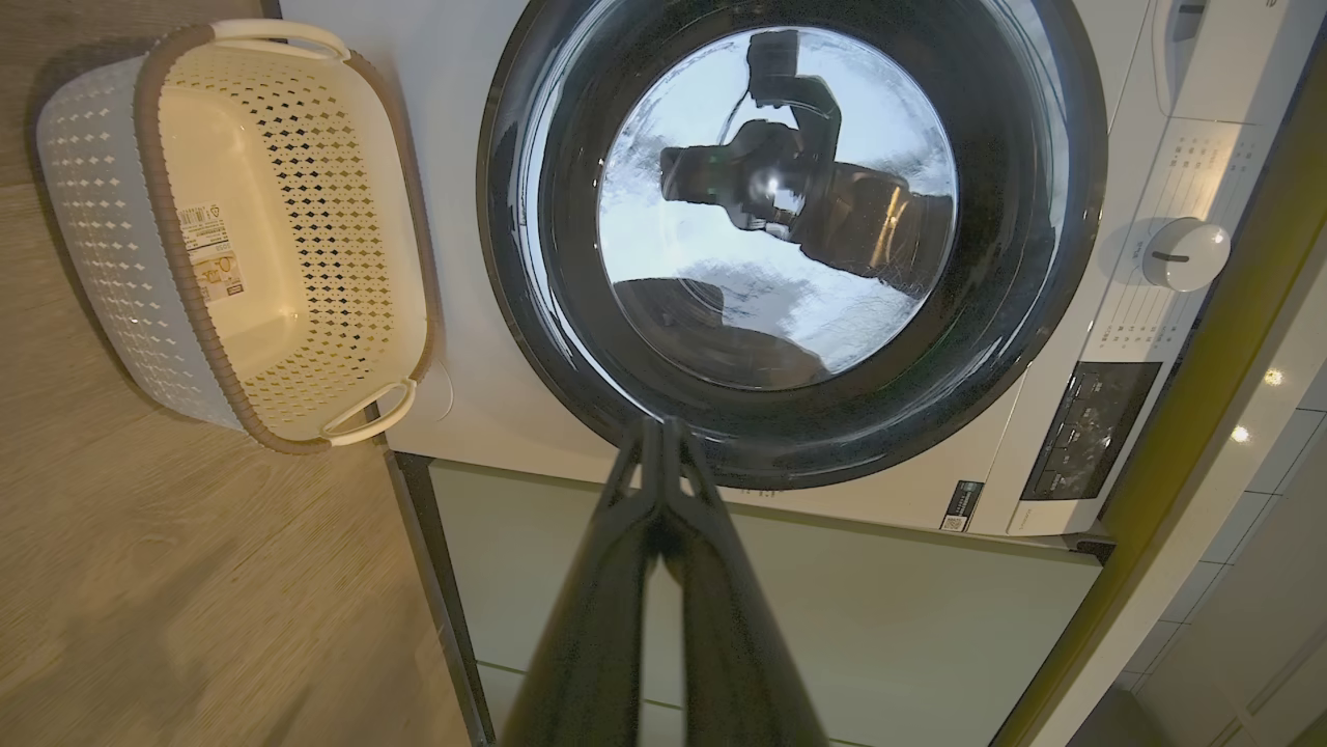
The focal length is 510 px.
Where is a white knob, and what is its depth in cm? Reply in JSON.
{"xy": [1186, 252], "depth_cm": 35.6}
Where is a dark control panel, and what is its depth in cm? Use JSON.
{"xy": [1089, 426], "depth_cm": 43.4}
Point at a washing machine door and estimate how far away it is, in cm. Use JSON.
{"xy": [1037, 269], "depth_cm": 37.1}
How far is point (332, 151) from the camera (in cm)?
46.1
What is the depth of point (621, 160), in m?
0.45
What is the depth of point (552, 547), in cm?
64.5
